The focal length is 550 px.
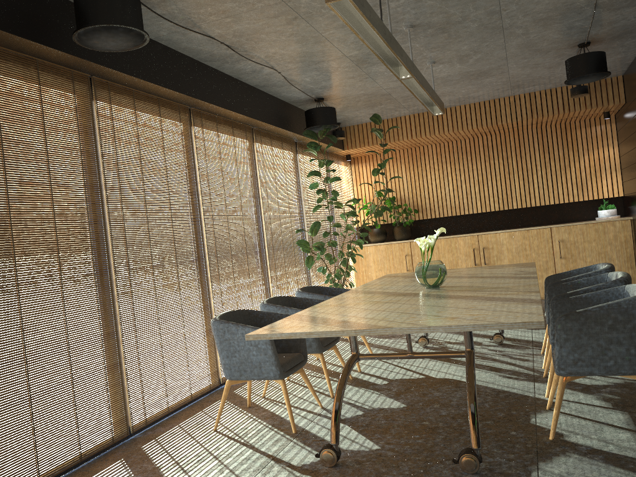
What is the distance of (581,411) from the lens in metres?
4.10

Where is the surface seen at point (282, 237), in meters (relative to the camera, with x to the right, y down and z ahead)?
(-0.51, -0.01, 7.87)

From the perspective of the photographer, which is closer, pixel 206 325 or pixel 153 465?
pixel 153 465

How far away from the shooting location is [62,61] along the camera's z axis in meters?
4.22

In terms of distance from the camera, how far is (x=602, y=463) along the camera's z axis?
3235 millimetres

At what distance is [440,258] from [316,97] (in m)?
4.06

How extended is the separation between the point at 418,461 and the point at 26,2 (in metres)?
4.06

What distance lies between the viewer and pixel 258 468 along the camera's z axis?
372 cm

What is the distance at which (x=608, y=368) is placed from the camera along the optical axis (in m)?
3.53

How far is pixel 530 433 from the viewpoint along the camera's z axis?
12.4 ft

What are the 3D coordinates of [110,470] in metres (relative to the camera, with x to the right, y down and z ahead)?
(-1.50, 1.67, 3.98)

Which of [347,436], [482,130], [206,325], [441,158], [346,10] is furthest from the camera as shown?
[441,158]

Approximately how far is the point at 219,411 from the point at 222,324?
29.3 inches

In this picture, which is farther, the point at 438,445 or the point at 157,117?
the point at 157,117

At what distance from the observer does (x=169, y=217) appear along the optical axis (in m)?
5.45

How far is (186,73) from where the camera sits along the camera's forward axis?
18.2 ft

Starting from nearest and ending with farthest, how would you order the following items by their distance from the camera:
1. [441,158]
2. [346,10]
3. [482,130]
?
[346,10]
[482,130]
[441,158]

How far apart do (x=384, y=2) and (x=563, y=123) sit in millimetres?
6371

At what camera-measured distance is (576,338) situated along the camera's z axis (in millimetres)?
3561

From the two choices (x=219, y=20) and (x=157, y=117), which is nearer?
(x=219, y=20)

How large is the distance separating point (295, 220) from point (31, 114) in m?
4.75

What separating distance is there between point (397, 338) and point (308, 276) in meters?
1.85

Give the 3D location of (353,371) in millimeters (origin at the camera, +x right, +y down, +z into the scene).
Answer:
(387, 1463, 6076)
